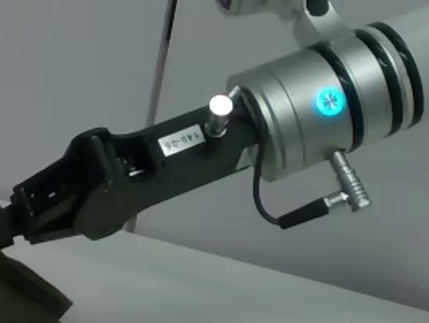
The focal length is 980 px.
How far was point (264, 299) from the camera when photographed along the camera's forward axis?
2.309 feet

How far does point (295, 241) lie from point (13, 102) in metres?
0.264

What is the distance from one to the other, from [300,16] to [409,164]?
0.255 metres

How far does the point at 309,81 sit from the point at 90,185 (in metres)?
0.122

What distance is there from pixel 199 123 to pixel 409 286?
33.4 centimetres

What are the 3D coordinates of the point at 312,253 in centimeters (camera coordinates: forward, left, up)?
(78.2, -7.7, -7.2)

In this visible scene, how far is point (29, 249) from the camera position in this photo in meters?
0.711

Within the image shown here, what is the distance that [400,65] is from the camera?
0.502 meters

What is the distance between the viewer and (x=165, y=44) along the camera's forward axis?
792 millimetres

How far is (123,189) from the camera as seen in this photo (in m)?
0.484

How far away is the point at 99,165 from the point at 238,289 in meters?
0.263

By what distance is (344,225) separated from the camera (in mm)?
776

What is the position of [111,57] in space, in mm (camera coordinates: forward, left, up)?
(802, 84, 86)

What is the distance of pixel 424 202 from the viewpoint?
2.498 feet

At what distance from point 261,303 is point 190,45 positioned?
0.715 feet

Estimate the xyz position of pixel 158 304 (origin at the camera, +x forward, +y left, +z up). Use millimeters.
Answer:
(655, 37, -95)

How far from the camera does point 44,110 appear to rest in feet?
2.694

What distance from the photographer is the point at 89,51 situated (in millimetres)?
805
